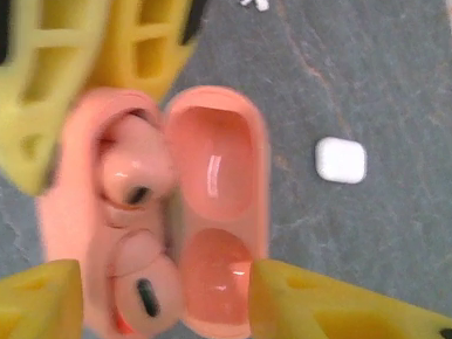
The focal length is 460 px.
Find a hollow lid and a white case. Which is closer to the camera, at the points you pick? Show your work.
Hollow lid: at (218, 219), depth ≈ 9.8 cm
White case: at (340, 161), depth ≈ 46.2 cm
Depths: 9.8 < 46.2
Closer: hollow lid
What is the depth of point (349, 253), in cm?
46.9
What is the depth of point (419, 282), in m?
0.506
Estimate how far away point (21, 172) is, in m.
0.091
